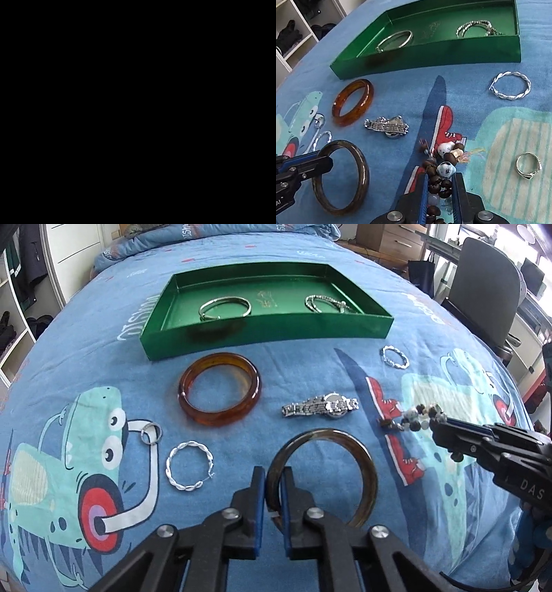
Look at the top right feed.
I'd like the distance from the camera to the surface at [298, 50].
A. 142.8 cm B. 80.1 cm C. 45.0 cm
A
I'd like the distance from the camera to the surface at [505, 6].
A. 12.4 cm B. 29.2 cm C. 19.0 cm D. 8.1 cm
B
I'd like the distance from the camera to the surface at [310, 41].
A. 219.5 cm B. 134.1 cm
B
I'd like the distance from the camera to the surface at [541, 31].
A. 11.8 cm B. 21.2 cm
B
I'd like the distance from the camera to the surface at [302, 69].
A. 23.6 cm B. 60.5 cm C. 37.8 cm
B
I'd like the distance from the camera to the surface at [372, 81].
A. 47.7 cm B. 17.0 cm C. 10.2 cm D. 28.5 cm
D
